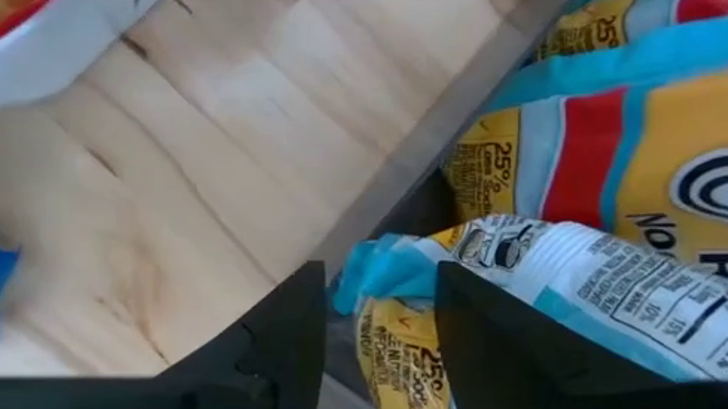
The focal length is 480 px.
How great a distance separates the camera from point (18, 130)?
15.0 centimetres

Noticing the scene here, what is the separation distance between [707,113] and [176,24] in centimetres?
14.6

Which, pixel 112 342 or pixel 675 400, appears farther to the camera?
pixel 112 342

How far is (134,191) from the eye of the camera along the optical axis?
0.160 metres

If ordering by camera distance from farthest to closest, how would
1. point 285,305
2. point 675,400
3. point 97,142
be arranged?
point 97,142
point 285,305
point 675,400

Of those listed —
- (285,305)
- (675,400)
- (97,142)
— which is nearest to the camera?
(675,400)

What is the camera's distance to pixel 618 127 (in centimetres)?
10.8

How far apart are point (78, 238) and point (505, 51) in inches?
6.43

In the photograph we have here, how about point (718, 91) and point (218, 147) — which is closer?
point (718, 91)

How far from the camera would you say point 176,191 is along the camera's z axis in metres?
0.162

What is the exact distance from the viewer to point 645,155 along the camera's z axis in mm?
102

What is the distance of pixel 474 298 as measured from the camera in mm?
86

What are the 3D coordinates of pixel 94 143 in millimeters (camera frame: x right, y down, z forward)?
(-90, -20, 155)

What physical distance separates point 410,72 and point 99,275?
13.0 centimetres

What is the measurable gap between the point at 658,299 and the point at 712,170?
27 millimetres

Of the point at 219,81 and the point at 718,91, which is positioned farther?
the point at 219,81

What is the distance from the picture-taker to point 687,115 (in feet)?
0.318

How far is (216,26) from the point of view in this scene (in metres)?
0.156

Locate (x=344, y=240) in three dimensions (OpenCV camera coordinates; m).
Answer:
(-0.007, 0.013, 0.176)

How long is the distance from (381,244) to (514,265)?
0.120 feet

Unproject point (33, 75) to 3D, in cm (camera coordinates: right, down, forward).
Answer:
(-9.0, -3.5, 12.4)

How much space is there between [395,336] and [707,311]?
0.063 meters

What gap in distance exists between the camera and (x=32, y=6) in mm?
95
